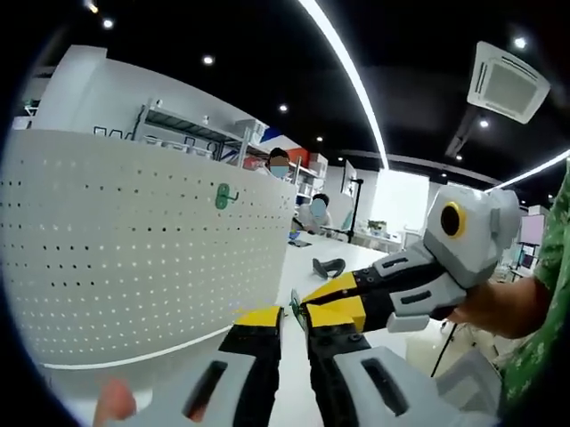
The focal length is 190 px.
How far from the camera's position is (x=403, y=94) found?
79.40 inches

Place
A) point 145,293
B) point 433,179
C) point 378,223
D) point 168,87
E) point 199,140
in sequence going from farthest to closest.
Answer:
1. point 433,179
2. point 378,223
3. point 199,140
4. point 168,87
5. point 145,293

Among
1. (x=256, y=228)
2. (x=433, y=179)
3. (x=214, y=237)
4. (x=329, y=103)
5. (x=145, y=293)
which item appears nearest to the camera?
(x=145, y=293)

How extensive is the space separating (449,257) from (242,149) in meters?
2.684

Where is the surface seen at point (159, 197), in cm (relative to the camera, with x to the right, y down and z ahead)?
(-18.4, -2.8, 22.0)

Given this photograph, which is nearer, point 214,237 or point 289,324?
point 214,237

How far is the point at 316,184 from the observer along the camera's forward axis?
479.2 cm

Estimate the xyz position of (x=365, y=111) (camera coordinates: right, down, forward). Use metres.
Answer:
(1.106, -1.552, 2.275)

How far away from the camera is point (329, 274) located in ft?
2.967

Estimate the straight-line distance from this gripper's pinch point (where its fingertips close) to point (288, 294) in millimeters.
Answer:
570

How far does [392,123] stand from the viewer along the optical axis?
3.003 meters

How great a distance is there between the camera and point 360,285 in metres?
0.135

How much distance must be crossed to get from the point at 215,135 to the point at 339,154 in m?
3.894

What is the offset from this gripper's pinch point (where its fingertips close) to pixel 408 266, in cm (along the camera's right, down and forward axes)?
(10.5, -0.8, 1.2)

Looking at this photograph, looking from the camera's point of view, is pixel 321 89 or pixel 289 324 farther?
pixel 321 89

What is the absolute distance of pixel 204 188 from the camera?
0.281m

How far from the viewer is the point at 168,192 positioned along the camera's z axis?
230 mm

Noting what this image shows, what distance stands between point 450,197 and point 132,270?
373mm

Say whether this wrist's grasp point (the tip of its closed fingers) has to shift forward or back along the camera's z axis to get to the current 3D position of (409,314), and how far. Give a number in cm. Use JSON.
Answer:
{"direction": "back", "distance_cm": 2.7}

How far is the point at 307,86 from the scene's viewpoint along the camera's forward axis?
2526 millimetres

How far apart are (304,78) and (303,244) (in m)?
2.492

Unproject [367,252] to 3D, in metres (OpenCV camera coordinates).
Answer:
(0.712, 0.317, 1.609)

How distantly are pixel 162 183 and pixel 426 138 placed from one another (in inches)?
176.07

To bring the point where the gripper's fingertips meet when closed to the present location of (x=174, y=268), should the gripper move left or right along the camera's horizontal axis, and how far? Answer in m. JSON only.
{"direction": "left", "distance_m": 0.186}

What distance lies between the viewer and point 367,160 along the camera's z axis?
17.114 feet

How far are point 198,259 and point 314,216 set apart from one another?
6.105 feet

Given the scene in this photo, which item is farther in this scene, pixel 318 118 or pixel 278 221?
pixel 318 118
